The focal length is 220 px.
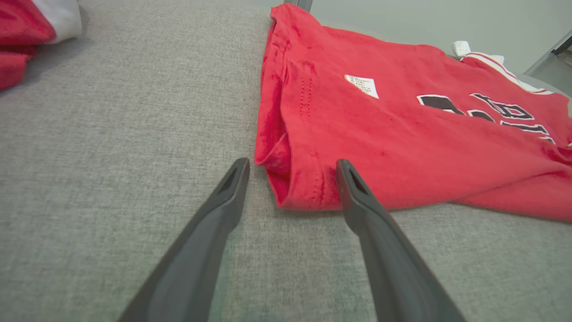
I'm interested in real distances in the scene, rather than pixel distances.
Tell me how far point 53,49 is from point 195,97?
105 millimetres

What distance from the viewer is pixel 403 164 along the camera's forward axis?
127 mm

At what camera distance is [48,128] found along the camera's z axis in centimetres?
10.6

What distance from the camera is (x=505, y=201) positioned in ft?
0.46

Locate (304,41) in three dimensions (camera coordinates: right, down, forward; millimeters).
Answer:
(18, -107, 206)

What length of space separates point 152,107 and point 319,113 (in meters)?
0.10

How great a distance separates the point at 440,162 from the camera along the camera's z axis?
0.14 m

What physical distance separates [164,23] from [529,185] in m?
0.32

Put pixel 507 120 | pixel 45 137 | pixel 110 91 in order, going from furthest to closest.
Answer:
pixel 507 120
pixel 110 91
pixel 45 137

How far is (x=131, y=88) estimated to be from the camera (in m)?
0.13

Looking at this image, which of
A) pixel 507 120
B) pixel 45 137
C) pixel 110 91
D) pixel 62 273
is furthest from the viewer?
pixel 507 120

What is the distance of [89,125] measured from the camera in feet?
0.36

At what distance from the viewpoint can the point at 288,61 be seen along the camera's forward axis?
0.504 ft

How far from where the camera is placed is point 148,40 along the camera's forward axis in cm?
16.4

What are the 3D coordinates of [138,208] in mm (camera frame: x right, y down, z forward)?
(-65, 24, 94)

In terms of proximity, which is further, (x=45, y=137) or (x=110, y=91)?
(x=110, y=91)

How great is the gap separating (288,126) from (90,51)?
15.0 centimetres

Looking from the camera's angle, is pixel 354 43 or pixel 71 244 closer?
pixel 71 244

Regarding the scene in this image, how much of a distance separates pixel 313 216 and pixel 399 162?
0.06 m

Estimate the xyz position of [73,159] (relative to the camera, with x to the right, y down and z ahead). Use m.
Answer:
(-0.101, 0.003, 0.100)

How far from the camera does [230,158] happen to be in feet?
0.39

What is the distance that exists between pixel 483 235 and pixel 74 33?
0.966 feet
